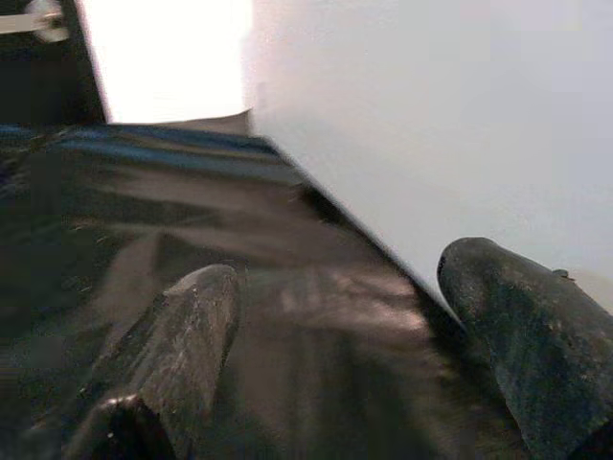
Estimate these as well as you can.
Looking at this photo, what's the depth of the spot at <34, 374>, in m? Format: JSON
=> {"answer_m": 0.171}
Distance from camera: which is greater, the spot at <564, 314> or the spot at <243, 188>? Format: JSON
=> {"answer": "spot at <243, 188>"}
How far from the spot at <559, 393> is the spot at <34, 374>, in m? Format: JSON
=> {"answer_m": 0.198}
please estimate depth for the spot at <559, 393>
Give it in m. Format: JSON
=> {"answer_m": 0.063}
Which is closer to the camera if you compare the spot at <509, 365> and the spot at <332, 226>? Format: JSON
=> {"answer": "spot at <509, 365>"}
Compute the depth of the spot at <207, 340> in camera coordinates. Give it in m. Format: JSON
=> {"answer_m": 0.077}
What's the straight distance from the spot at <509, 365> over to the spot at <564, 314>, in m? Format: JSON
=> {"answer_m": 0.016}
